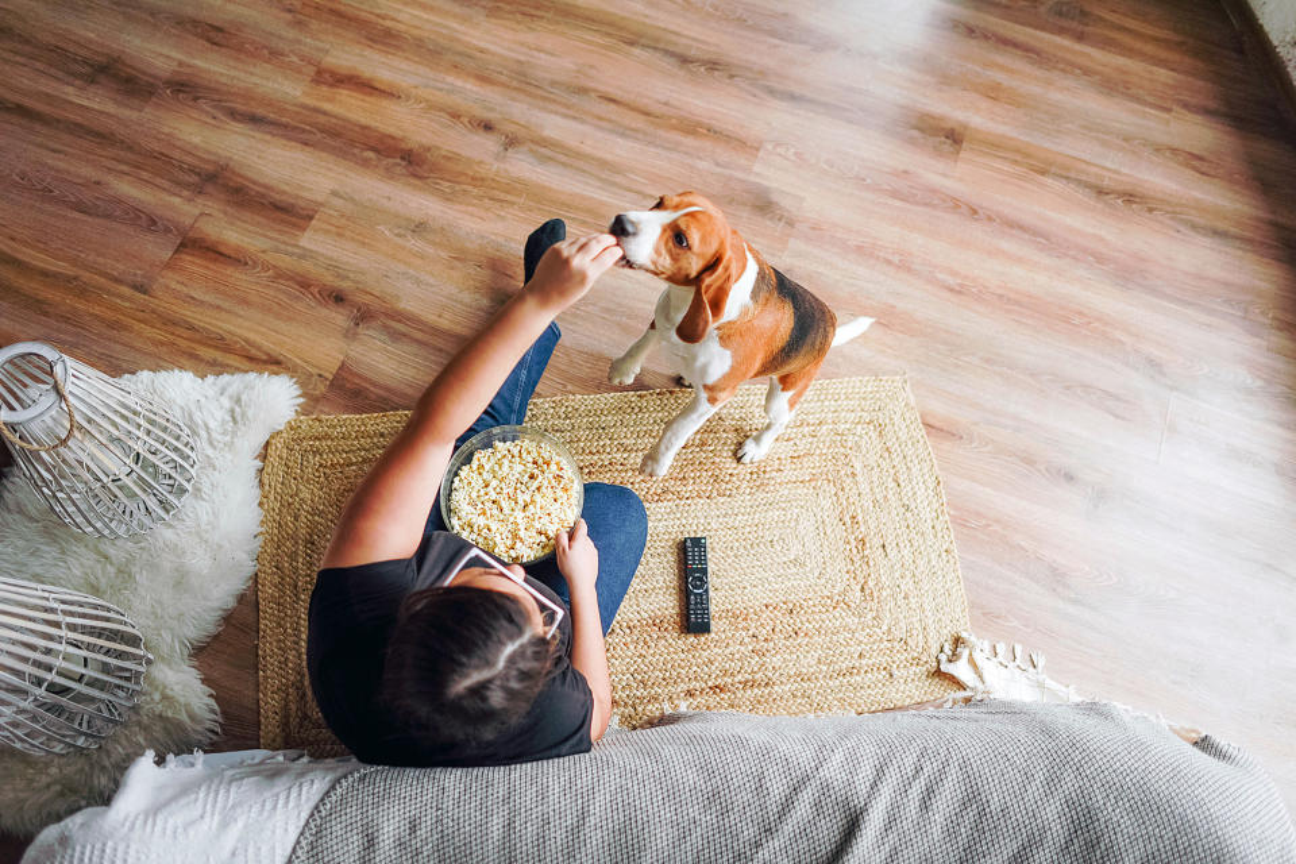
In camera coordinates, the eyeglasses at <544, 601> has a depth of 1.1 m.
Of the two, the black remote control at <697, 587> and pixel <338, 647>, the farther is the black remote control at <697, 587>.
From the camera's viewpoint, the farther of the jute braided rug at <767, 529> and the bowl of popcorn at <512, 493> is the jute braided rug.
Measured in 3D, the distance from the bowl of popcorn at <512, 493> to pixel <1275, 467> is 1.5 m.
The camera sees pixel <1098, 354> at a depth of 1.9 m.
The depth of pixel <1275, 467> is 1.8 m.
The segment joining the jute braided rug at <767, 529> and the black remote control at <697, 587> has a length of 0.2 m.
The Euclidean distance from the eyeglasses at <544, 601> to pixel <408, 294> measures 0.9 m.
